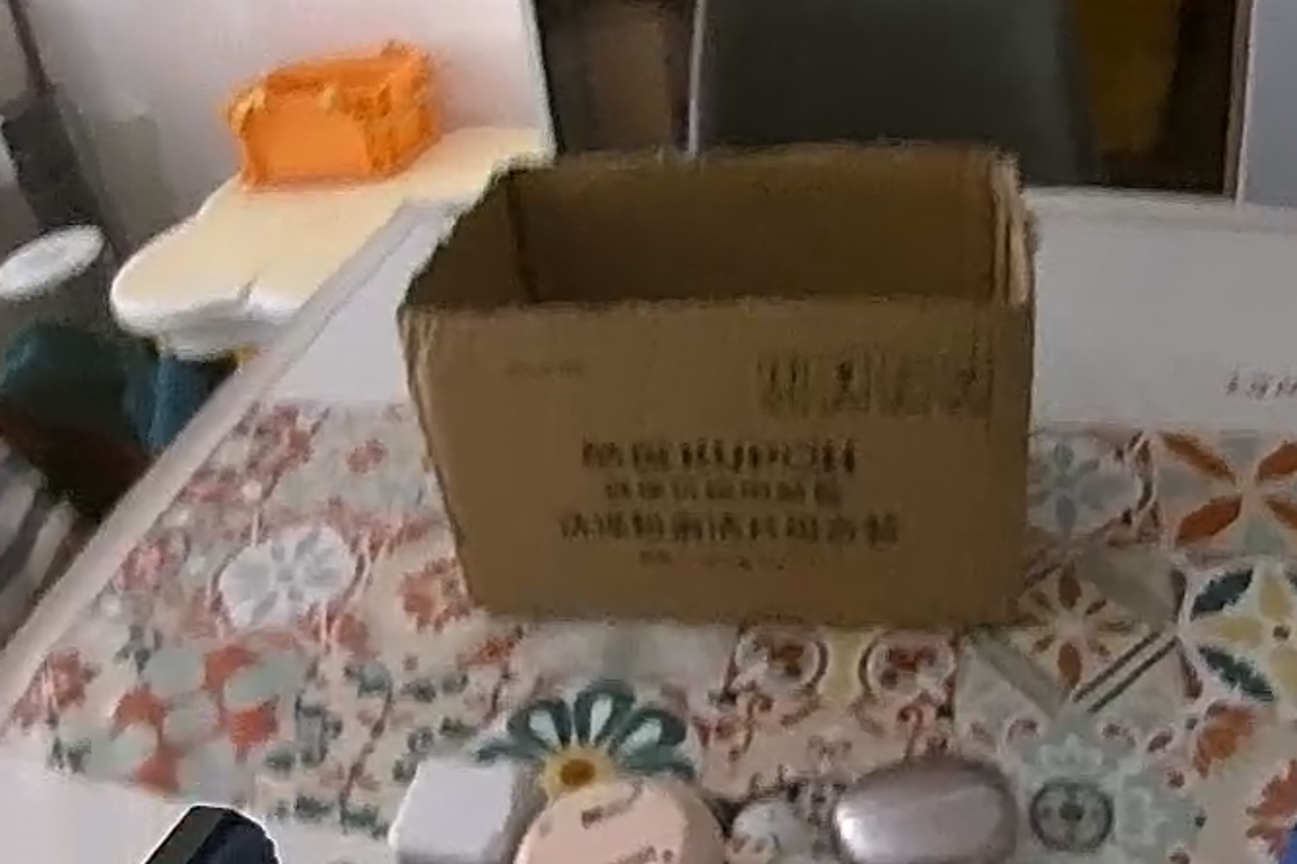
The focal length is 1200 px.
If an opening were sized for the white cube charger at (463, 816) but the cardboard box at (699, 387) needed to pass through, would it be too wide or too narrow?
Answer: Too narrow
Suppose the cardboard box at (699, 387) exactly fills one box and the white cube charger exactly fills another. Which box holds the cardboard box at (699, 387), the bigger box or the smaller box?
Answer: The bigger box
